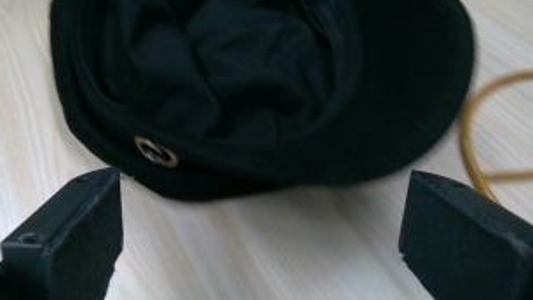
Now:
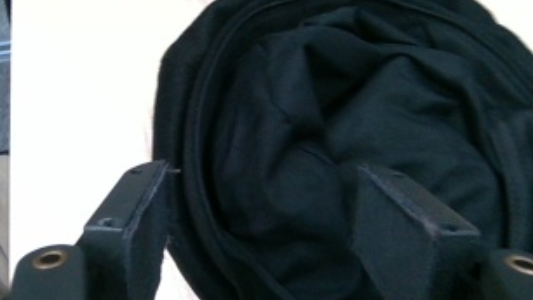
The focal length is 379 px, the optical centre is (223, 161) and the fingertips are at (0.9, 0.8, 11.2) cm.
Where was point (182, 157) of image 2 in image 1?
[72, 64]
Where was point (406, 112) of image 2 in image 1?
[246, 4]
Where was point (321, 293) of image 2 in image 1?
[195, 125]
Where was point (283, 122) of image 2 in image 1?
[133, 3]
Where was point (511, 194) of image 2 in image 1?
[335, 49]
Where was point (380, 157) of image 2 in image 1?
[228, 34]
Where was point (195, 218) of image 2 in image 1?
[89, 99]
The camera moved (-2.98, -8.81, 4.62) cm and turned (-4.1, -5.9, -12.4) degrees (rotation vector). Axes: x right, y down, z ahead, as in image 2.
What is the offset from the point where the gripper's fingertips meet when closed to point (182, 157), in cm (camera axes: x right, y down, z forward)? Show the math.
Same point in image 1: (72, 64)
Lens distortion: small
With the camera's turn undone = (72, 64) rotated by (4.1, 5.9, 12.4) degrees = (139, 12)
Parallax in y = 12 - 157 = -145 px
Pixels from centre = 12 - 161 = -149 px
Depth = (focal length * move down - pixels from centre * move ahead) / parallax = (379 * (-8.81) - (-149) * 4.62) / (-145) = (-3338.99 - (-688.38)) / (-145) = -2650.61 / (-145) = 18.3 cm
Right of the camera = (x - centre x) * depth / focal length = (182 - 223) * 18.3 / 379 = -2.0 cm
Down from the camera = (y - centre y) * depth / focal length = (157 - 161) * 18.3 / 379 = -0.2 cm
From the fingertips = (right, down, depth) - fingertips = (-2.0, -0.2, 18.3) - (0.9, 0.8, 11.2) = (-2.9, -1.0, 7.1) cm
If I closed now, would that point be between the fingertips? no
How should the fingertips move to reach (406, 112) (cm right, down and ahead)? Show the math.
Same point in image 1: (246, 4)
Lens distortion: small
With the camera's turn undone = (246, 4) rotated by (4.1, 5.9, 12.4) degrees = (325, -18)
Parallax in y = -18 - 112 = -130 px
Pixels from centre = -18 - 161 = -179 px
Depth = (focal length * move down - pixels from centre * move ahead) / parallax = (379 * (-8.81) - (-179) * 4.62) / (-130) = (-3338.99 - (-826.98)) / (-130) = -2512.01 / (-130) = 19.3 cm
Right of the camera = (x - centre x) * depth / focal length = (406 - 223) * 19.3 / 379 = 9.3 cm
Down from the camera = (y - centre y) * depth / focal length = (112 - 161) * 19.3 / 379 = -2.5 cm
From the fingertips = (right, down, depth) - fingertips = (9.3, -2.5, 19.3) - (0.9, 0.8, 11.2) = (8.4, -3.3, 8.1) cm
If I closed now, would that point be between the fingertips? no
